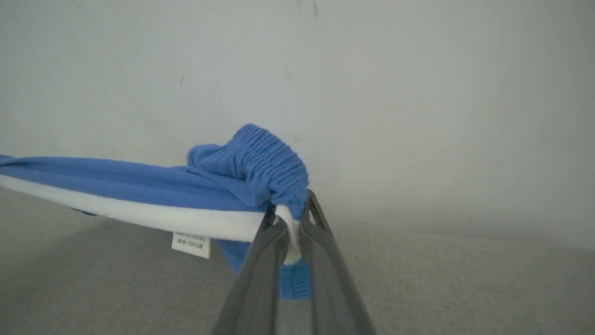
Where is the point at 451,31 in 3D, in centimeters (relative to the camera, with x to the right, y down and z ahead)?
(15.1, -13.2, 21.5)

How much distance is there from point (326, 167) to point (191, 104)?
0.703 feet

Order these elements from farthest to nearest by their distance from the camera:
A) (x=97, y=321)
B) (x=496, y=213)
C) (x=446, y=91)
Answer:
(x=496, y=213)
(x=446, y=91)
(x=97, y=321)

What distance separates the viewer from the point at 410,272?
0.204 meters

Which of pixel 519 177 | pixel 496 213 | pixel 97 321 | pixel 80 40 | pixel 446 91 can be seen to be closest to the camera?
pixel 97 321

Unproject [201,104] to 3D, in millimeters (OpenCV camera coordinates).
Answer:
(-130, -87, 316)

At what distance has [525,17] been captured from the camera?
0.643 ft

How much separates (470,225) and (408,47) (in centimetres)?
31.5

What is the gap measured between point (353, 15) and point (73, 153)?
0.551 metres

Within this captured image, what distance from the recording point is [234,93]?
0.975 feet

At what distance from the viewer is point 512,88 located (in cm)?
23.8

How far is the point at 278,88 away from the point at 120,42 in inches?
8.06

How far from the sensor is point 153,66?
0.951ft

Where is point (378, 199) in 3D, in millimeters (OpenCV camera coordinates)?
(137, 54, 381)

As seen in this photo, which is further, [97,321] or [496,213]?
[496,213]

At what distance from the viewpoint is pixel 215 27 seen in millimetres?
248

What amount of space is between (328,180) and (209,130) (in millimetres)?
200

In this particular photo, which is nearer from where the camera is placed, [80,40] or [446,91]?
[446,91]

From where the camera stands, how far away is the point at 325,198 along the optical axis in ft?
1.314

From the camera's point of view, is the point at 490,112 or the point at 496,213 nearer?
the point at 490,112

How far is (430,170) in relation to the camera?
32.7 centimetres

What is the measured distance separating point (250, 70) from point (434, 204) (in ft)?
1.115

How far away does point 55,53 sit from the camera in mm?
297
